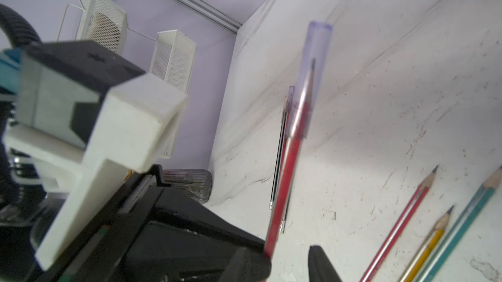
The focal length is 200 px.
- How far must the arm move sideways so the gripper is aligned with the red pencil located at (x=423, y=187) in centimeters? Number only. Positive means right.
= 12.2
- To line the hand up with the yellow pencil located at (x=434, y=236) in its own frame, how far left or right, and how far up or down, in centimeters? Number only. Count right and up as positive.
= (12.2, -4.4)
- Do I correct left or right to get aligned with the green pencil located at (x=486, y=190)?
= right
